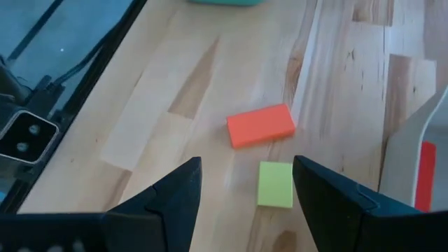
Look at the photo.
1. Tell me if the fingertips are on the left or right side of the small yellow-green cube at column 274, row 183 as seen in the image.
Left.
2. Quick question: if the gripper goes left, does it move away from the flat orange-red bar at column 260, row 126? Answer yes or no.
Yes.
